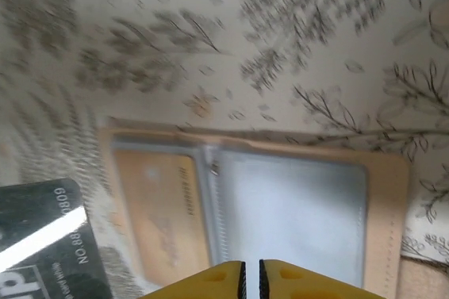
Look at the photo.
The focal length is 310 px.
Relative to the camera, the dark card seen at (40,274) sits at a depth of 10 cm.
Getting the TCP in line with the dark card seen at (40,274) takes 7 cm left and 0 cm down.
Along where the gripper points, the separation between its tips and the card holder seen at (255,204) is 4 cm.
